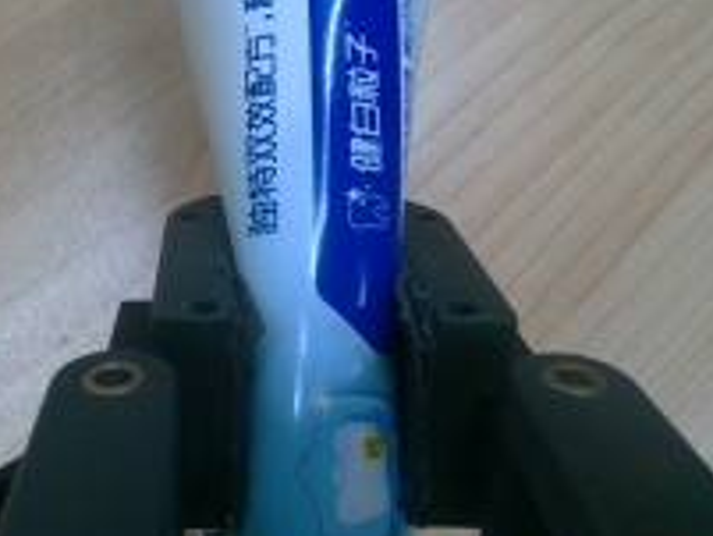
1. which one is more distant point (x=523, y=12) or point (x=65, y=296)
Point (x=523, y=12) is farther.
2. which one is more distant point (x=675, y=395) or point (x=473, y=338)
Point (x=675, y=395) is farther.
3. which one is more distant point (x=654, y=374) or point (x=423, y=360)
Point (x=654, y=374) is farther.
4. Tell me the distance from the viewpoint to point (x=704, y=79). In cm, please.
Its depth is about 18.6cm.
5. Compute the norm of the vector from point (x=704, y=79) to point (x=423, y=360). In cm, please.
13.5cm
